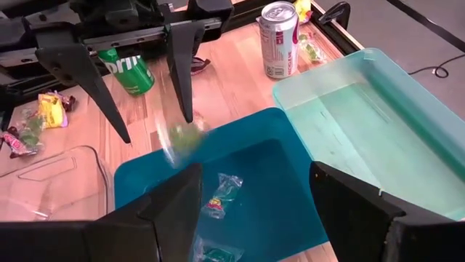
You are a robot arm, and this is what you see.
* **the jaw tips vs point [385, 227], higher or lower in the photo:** higher
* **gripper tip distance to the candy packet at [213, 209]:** 253 millimeters
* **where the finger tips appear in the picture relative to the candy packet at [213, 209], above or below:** above
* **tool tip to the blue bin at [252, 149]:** 276 millimeters
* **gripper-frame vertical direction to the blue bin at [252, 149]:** down
